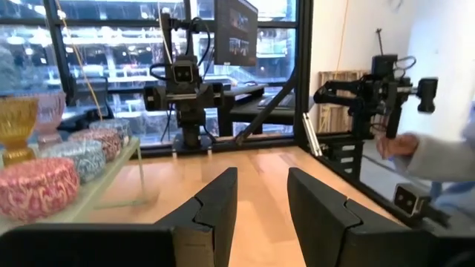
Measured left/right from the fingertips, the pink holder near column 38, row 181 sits one hundred eighty-one millimetres to the left.
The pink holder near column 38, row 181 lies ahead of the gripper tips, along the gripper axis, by seventy-nine millimetres.
